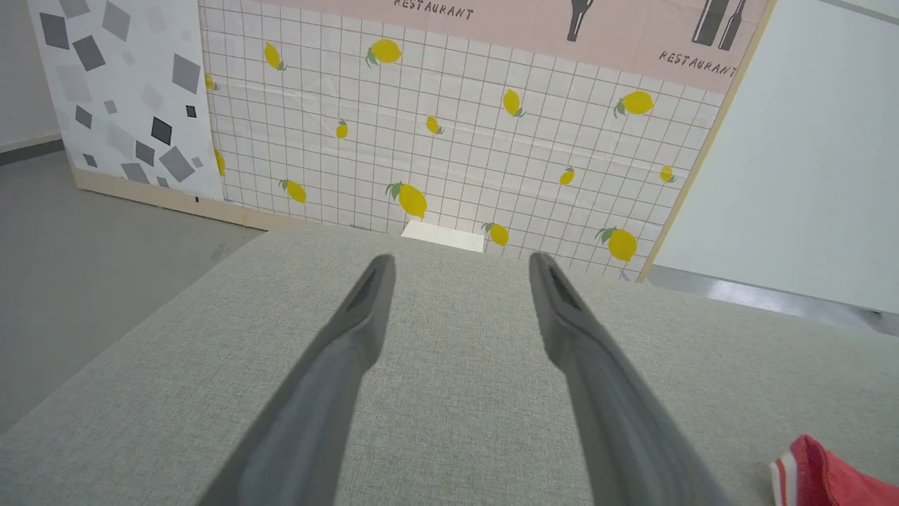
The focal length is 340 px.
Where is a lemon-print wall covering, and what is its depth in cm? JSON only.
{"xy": [522, 146], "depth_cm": 86.4}
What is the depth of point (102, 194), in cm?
112.1
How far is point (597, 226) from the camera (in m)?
0.935
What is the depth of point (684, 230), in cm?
109.2
